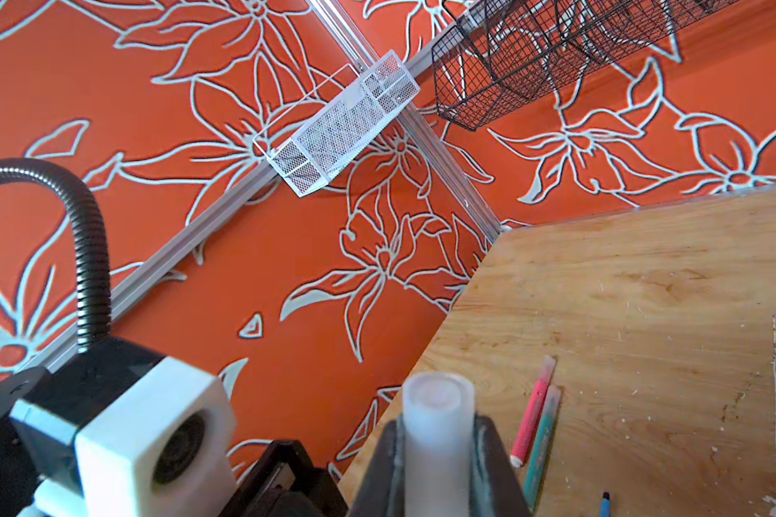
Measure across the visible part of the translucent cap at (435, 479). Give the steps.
Physical size ≈ 1.1 cm
Edges: (405, 479), (470, 479)
Size in the image = 470 - 405 = 65 px
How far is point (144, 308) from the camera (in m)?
0.61
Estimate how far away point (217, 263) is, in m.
0.67
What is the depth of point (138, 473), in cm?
10.7
